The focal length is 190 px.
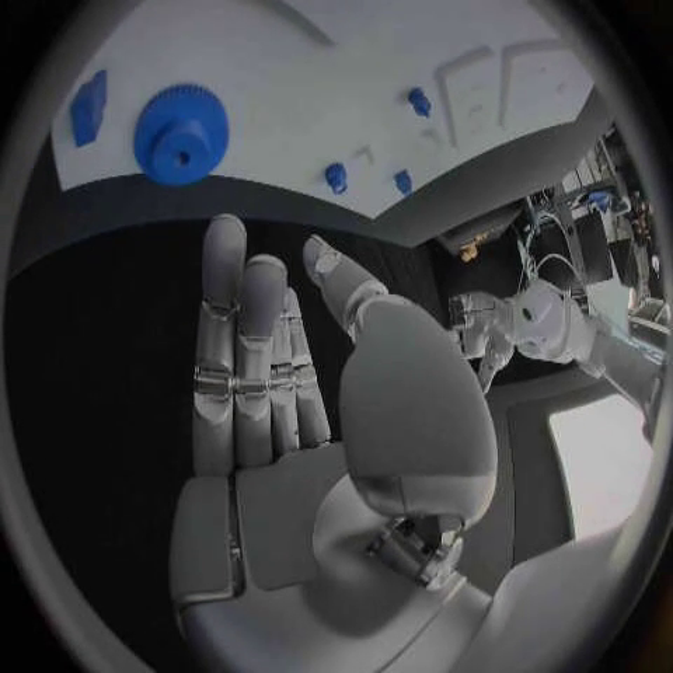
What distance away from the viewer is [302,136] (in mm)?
118

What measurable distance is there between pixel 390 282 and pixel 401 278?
0.233 meters

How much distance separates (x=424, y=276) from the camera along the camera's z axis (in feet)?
6.203

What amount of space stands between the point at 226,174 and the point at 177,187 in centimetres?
4.5

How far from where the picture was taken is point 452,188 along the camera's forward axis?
0.888 feet

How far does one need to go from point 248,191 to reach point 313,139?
0.077 metres

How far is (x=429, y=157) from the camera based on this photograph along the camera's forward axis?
0.581ft

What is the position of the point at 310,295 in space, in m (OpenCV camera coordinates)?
(-0.085, -0.134, 0.774)

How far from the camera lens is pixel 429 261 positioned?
218.1 centimetres

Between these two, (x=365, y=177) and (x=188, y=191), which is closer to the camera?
(x=188, y=191)

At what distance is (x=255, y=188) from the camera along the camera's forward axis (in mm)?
159

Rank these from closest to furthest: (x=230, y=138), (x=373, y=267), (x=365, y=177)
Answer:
(x=230, y=138), (x=365, y=177), (x=373, y=267)

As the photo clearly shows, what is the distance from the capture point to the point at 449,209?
37.0 centimetres

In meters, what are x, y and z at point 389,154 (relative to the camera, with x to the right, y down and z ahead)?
(0.063, -0.157, 0.165)

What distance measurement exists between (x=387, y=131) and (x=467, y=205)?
386 mm

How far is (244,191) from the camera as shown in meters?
0.157

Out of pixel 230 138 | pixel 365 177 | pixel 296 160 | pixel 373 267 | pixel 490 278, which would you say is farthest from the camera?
pixel 490 278

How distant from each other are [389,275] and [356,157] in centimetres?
121.6

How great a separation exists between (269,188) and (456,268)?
261.2cm

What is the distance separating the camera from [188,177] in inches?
3.39

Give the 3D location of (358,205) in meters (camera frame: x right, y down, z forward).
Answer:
(0.040, -0.154, 0.254)

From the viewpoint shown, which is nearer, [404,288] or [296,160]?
[296,160]

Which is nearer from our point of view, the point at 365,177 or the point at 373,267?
the point at 365,177
